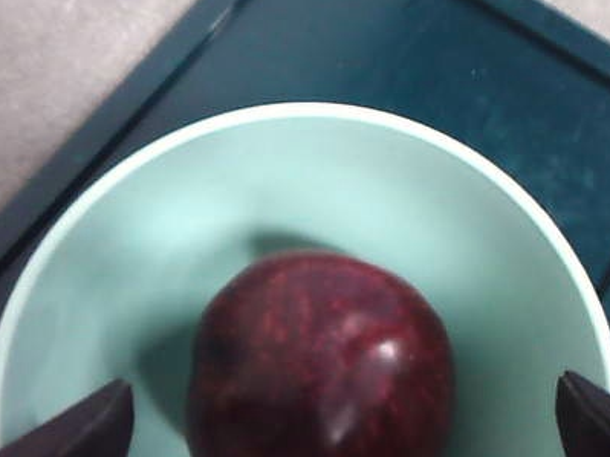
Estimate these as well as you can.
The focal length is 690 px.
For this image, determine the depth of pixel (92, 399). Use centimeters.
From the viewpoint of this photo, pixel (92, 399) is 11.4 centimeters away.
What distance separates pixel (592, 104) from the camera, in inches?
The range from the camera to pixel (592, 104) is 8.7 inches.
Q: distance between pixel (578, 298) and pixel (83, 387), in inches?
As the crow flies, pixel (578, 298) to pixel (83, 387) is 4.3 inches.
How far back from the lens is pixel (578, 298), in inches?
From the lens, pixel (578, 298) is about 5.6 inches away.
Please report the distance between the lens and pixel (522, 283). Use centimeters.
The camera sees pixel (522, 283) at a depth of 15.7 centimeters.
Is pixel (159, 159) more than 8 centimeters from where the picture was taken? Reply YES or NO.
YES.
